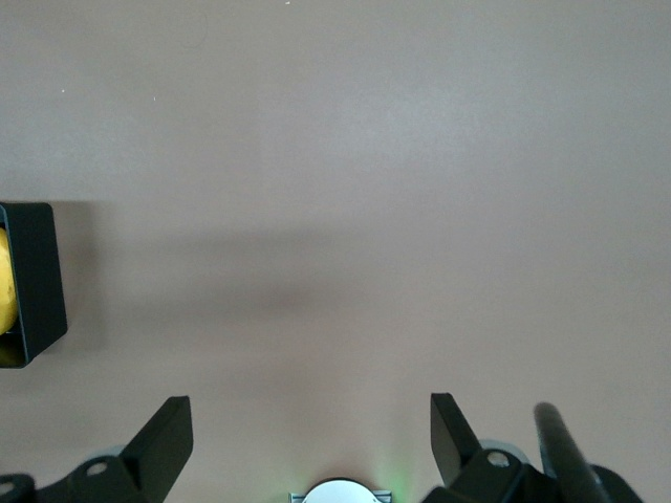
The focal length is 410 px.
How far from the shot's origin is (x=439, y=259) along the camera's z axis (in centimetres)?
64.2

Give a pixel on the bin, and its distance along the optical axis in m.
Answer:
[31,283], 0.580 m

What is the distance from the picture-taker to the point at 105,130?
613 mm

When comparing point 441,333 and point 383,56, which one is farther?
point 441,333

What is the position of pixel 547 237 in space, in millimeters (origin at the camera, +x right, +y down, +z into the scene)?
(327, -25, 630)

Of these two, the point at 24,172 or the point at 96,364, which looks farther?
the point at 96,364

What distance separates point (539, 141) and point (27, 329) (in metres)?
0.791

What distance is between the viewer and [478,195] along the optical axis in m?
0.620

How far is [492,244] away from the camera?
0.635 meters

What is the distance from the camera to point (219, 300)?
0.664 meters

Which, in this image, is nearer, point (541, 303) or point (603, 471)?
point (603, 471)

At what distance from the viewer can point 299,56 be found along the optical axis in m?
0.585

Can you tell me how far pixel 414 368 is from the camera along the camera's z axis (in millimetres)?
681

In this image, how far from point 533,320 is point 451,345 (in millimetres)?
138

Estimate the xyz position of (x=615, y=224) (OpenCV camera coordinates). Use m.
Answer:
(0.431, -0.044, 0.624)

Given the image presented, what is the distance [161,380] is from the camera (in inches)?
27.46

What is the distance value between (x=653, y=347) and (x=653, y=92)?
401mm

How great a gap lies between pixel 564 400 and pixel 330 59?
2.205 feet
